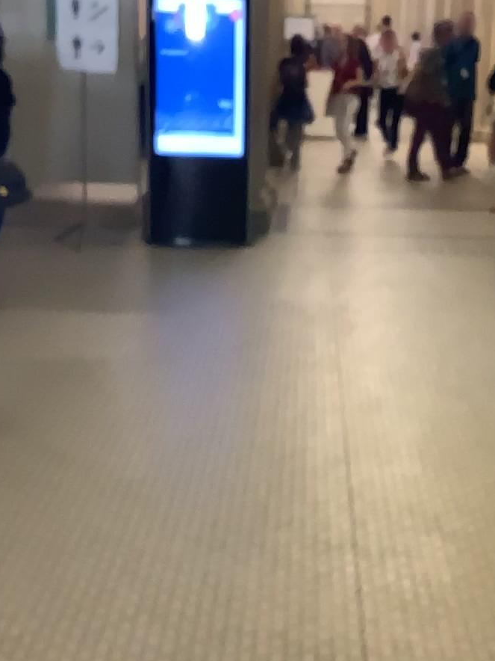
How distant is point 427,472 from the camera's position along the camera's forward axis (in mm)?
4202

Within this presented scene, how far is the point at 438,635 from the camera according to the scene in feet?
10.1

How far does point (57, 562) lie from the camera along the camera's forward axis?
3.51 metres

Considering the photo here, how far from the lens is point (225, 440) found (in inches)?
178

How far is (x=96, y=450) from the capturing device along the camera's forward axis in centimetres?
441
